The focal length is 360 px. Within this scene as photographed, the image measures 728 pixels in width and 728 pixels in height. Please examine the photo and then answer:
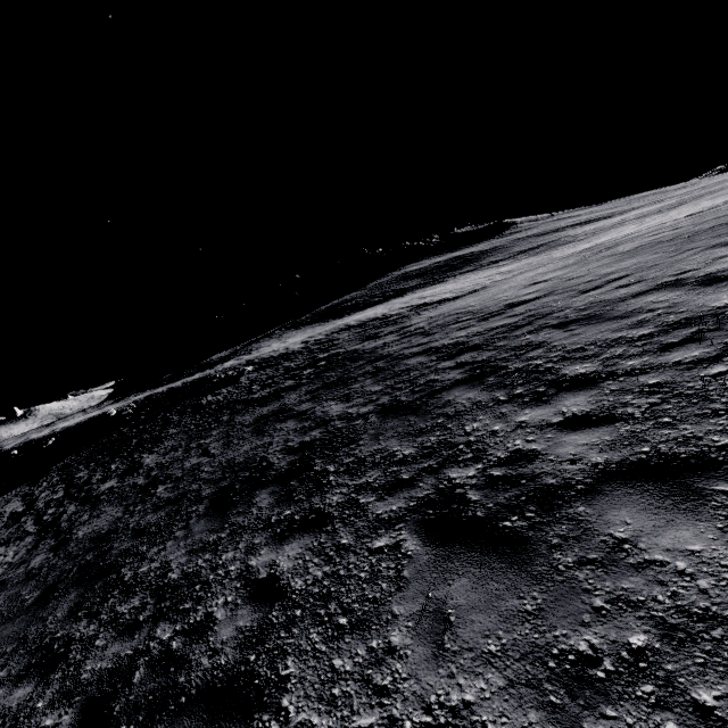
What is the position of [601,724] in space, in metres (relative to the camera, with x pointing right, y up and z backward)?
(1.21, -1.84, -1.86)

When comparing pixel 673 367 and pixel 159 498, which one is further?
pixel 159 498

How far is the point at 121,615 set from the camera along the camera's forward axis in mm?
5387

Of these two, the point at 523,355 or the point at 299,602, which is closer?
the point at 299,602

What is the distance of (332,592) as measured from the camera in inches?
145

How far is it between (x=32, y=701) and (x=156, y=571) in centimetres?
188

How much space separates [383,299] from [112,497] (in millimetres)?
33776

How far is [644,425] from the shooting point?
12.1 ft

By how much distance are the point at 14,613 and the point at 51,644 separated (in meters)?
3.23

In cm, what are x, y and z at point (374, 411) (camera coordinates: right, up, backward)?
(24, -106, -818)

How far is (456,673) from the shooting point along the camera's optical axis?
7.91ft

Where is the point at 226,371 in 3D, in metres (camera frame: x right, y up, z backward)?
(-10.94, -0.59, -29.06)

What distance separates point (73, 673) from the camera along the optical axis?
4.62 meters

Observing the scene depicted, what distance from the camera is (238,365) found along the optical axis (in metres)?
29.6

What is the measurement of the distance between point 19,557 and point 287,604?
13.2m

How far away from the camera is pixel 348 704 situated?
2578 millimetres

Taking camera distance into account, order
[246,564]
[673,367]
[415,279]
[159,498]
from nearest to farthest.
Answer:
1. [673,367]
2. [246,564]
3. [159,498]
4. [415,279]

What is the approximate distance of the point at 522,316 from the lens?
980cm

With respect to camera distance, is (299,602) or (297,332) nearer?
(299,602)

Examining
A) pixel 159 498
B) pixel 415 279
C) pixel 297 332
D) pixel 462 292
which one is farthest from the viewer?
pixel 415 279

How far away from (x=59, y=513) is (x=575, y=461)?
18.2 m

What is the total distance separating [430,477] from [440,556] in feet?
4.50

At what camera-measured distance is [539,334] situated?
25.6 ft
